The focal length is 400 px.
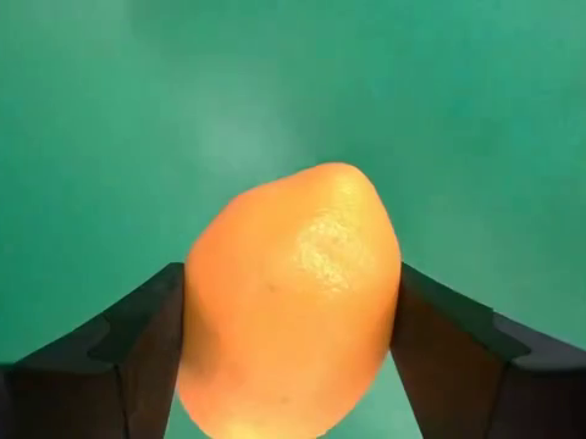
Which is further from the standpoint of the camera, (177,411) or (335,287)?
(177,411)

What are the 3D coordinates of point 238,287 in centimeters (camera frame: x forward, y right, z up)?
(8.9, -1.2, -1.5)

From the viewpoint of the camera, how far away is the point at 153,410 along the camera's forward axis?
76 millimetres

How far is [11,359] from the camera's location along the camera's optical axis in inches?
11.26

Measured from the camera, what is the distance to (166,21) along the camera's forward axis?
24.3 centimetres

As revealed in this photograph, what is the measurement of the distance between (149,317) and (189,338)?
2.4 cm

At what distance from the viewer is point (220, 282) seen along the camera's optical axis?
0.091 metres

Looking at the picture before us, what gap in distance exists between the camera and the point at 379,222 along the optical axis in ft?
0.322

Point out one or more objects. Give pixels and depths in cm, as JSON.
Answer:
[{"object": "orange fruit", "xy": [287, 299], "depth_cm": 8.8}]

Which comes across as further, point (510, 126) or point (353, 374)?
point (510, 126)

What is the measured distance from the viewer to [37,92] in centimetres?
25.6

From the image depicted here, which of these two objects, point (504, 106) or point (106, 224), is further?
point (106, 224)

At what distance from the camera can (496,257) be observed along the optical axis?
24.6 cm

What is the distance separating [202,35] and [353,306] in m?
0.214

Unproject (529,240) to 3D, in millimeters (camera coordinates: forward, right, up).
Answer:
(243, 136, -12)

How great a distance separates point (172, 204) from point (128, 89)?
80mm

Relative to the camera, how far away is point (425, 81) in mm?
235
